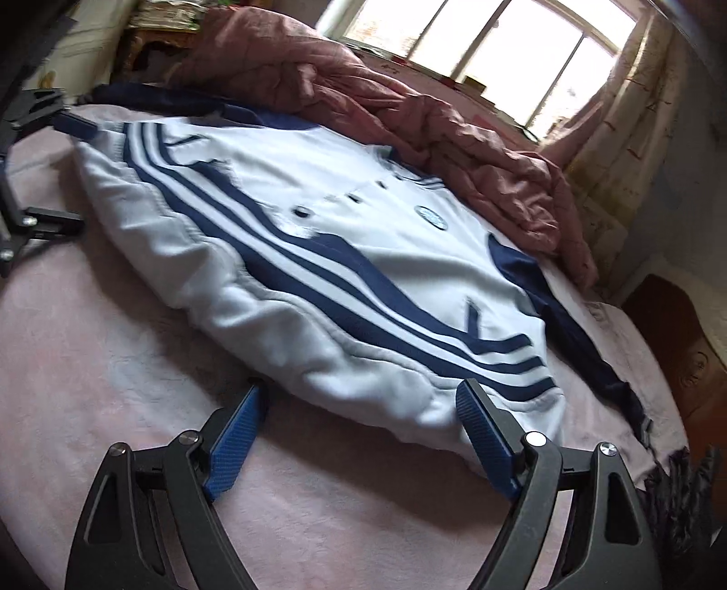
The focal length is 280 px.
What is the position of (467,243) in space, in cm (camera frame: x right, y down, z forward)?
(17.5, -10.5, 43.7)

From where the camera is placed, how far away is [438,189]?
0.557 m

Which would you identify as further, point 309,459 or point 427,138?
point 427,138

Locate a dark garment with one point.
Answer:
[682, 489]

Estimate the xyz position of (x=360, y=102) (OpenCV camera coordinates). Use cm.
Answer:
(-0.7, -54.8, 60.7)

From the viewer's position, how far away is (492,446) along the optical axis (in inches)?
2.95

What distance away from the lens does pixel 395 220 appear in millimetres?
340

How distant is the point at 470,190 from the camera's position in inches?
25.23

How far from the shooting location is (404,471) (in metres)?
0.119

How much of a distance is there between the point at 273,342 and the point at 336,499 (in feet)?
0.238

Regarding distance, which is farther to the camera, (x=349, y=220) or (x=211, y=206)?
(x=349, y=220)

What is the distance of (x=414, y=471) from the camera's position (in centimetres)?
12.1

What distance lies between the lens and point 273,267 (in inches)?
5.21

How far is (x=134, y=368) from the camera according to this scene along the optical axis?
0.292ft

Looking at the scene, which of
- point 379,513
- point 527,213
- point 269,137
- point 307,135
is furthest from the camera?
point 527,213

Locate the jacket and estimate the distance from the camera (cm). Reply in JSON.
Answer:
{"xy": [317, 253], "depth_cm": 16.8}

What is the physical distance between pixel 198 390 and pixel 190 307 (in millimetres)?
37

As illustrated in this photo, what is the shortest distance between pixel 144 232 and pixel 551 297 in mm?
573

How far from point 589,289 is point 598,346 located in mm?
579
